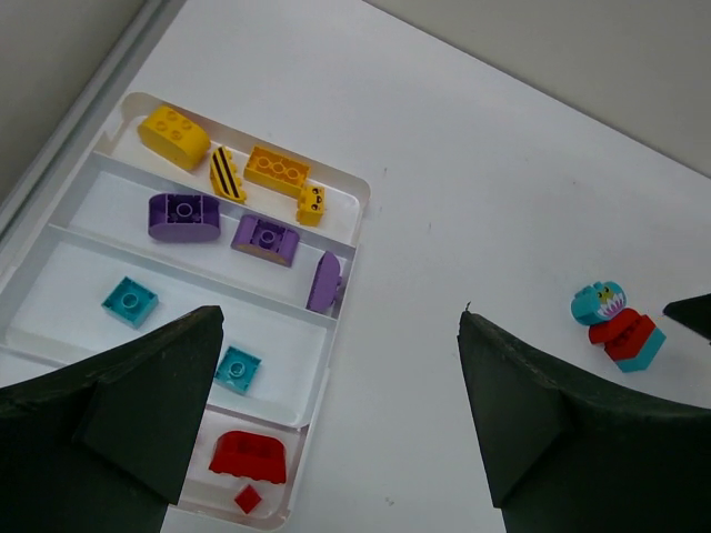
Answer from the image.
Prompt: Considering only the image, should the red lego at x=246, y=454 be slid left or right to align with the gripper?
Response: right

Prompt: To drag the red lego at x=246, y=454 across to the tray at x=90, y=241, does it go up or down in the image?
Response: up

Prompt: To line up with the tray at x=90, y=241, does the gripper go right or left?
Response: left

